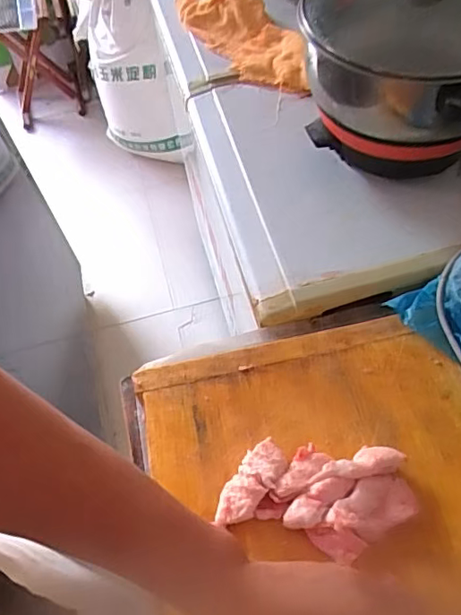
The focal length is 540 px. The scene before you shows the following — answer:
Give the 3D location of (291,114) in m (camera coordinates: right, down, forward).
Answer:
(0.098, -0.305, 0.875)

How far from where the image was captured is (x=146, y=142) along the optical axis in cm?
212.9

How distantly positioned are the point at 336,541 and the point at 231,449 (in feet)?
0.461

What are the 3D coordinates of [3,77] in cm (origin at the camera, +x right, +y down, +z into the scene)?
(-103.4, -104.4, 260.7)

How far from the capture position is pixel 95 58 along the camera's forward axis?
202.6 centimetres

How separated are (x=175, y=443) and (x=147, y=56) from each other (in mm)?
1703

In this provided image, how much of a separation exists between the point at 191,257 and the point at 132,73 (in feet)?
2.233

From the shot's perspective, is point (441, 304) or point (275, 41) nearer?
point (441, 304)

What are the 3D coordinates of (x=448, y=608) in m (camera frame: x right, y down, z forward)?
(0.193, 0.265, 0.452)

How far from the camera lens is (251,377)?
0.606m

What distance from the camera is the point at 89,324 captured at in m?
1.775

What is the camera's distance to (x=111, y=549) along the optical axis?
1.141 feet

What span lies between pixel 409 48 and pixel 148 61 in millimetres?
1398

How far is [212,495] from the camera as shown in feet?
1.771

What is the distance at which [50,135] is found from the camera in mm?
2503

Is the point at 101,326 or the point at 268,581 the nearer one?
the point at 268,581

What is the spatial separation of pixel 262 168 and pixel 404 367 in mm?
385

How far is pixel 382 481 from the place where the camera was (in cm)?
50.5

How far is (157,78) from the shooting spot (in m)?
1.969

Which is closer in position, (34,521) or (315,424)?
(34,521)

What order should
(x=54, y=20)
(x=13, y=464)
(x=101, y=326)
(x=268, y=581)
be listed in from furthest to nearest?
1. (x=54, y=20)
2. (x=101, y=326)
3. (x=268, y=581)
4. (x=13, y=464)

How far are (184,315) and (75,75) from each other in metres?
1.264

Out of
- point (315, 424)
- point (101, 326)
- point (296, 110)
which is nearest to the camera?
point (315, 424)
